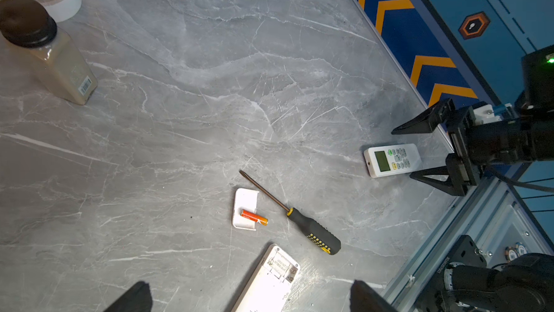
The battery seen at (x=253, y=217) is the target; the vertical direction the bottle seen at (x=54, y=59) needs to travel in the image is down.
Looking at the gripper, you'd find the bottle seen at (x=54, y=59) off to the left in this shot.
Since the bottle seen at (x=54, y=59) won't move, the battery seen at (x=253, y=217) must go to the left in the image to meet it.
